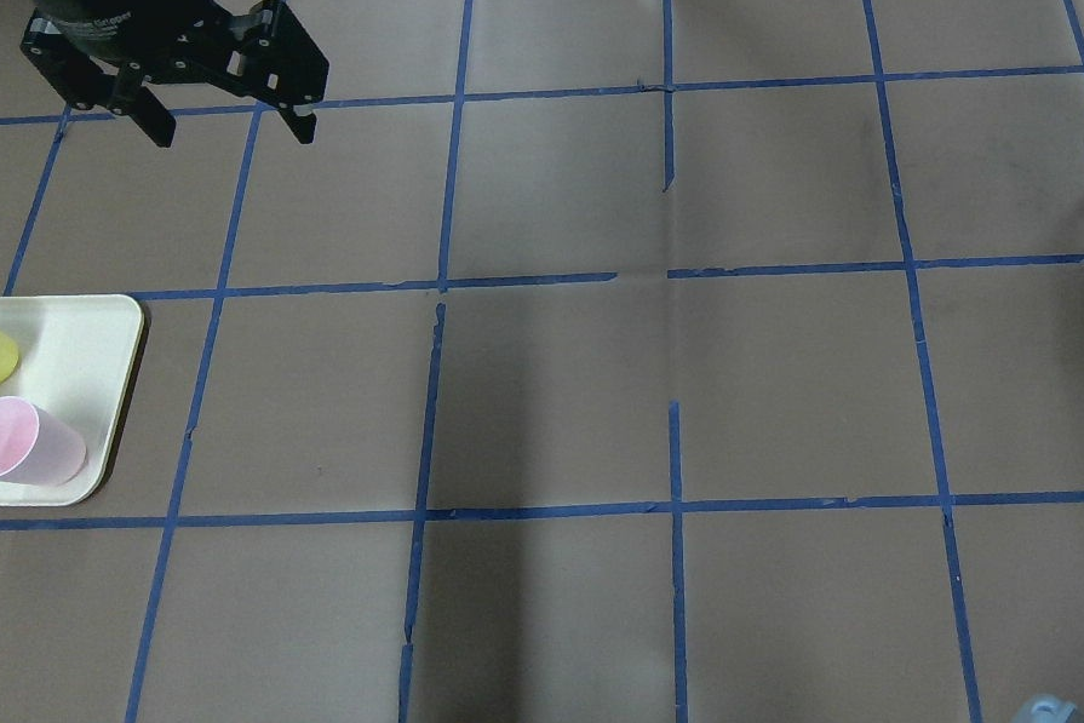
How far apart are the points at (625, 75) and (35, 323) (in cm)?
69.4
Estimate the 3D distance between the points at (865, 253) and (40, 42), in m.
0.70
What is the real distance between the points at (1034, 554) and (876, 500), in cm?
14.2
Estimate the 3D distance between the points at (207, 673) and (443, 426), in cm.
29.0
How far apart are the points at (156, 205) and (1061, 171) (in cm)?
100.0
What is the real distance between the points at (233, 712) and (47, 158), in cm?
67.5
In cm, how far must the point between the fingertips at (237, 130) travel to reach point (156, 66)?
8.0
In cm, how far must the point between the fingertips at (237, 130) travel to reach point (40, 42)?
11.5
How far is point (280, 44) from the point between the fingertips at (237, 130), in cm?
11.6
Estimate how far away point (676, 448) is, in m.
0.81
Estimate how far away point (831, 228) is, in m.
0.90
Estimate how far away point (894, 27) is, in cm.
99.6
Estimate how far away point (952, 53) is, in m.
0.98
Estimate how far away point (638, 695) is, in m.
0.72
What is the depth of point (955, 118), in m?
0.94
